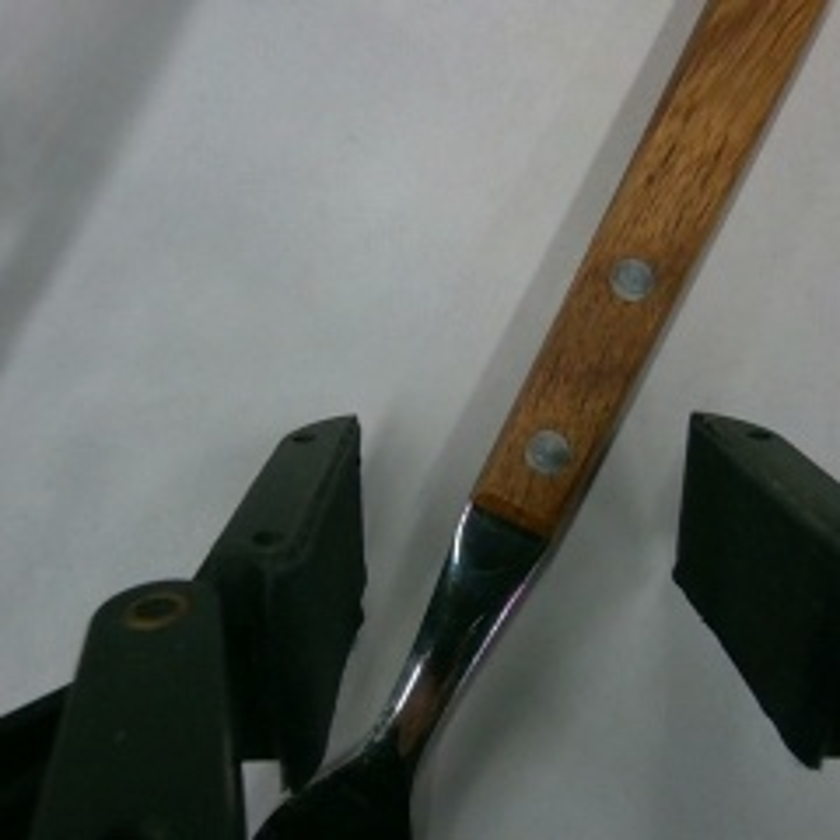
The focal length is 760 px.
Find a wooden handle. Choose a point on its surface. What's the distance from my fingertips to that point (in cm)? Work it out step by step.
Where the fingertips would meet: at (526, 471), depth ≈ 11.4 cm
Wooden handle: at (754, 33), depth ≈ 10.9 cm
Ahead = object depth − fingertip depth = 10.9 − 11.4 = -0.5 cm
Right of the fingertips ≈ 3.3 cm
Down from the fingertips ≈ -6.3 cm
Straight-line distance = √(ahead² + right² + down²) = √((-0.5)² + 3.3² + (-6.3)²) = 7.1 cm
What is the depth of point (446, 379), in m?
0.116
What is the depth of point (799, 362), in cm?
11.7
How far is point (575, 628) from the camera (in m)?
0.114
